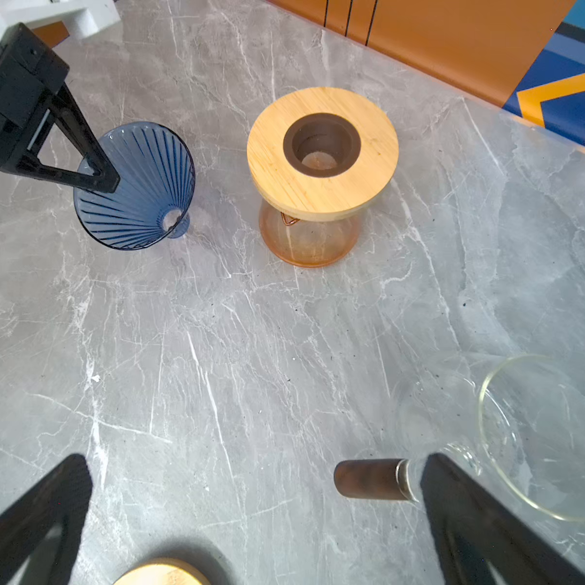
Query: Would an arrow drawn from the gripper pointing away from the dripper aim to the left or right?
Result: left
Query: When a scanner sweeps this picture from top to bottom, does it reach the brown handle later than the dripper?
Result: yes
Query: If a horizontal line swept down the image from its top edge, which would it touch first, the dripper or the brown handle?
Result: the dripper
